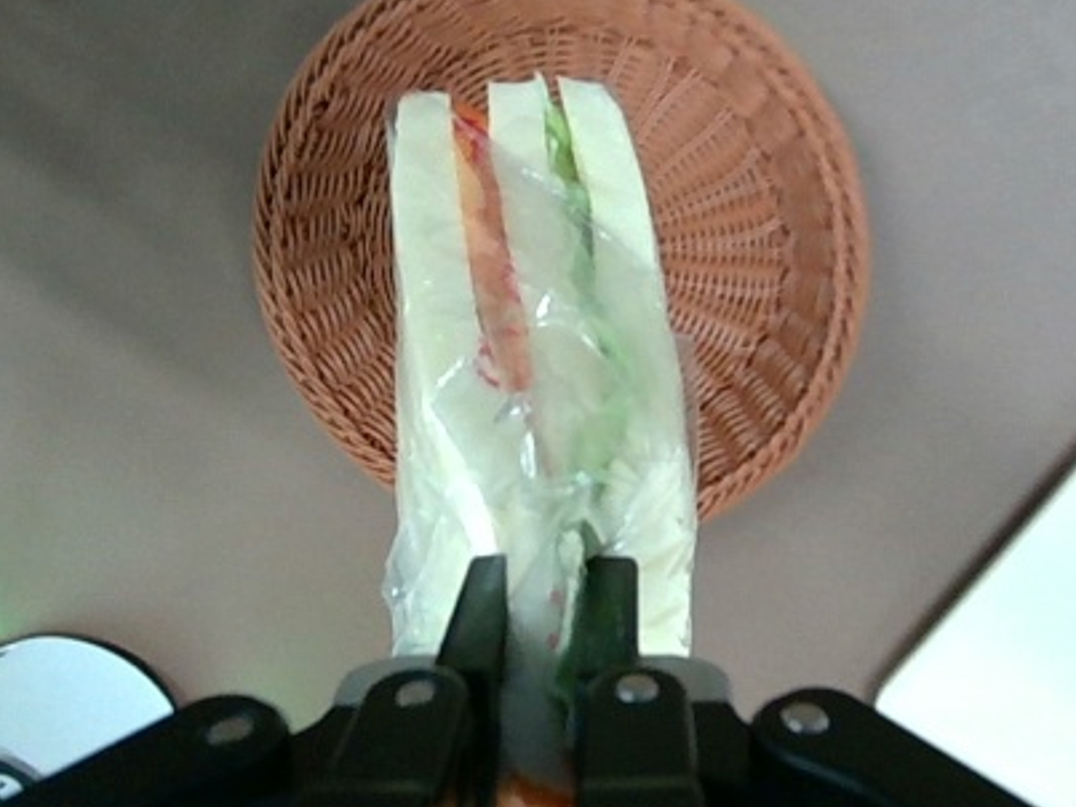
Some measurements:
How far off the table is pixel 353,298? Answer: 23 millimeters
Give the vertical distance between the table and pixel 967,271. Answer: 0 millimeters
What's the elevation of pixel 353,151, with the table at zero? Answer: 24 millimeters
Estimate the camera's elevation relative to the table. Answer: 522 millimeters
